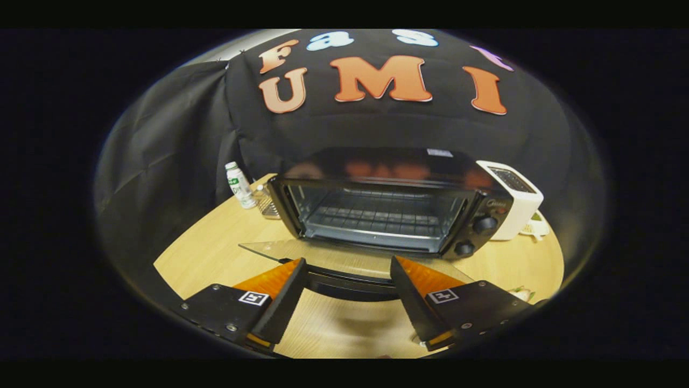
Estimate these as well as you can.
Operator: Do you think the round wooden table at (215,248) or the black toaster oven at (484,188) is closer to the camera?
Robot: The black toaster oven
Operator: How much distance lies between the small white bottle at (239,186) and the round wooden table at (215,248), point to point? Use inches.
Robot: 11.1in
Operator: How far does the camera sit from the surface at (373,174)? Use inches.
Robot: 10.0in
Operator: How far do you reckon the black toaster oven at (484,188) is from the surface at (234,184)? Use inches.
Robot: 28.1in
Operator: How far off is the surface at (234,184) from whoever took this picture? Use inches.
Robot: 21.9in
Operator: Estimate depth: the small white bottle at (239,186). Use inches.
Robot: 22.4in
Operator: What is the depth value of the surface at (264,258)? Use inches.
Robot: 14.7in
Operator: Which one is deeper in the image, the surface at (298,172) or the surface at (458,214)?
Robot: The surface at (298,172)
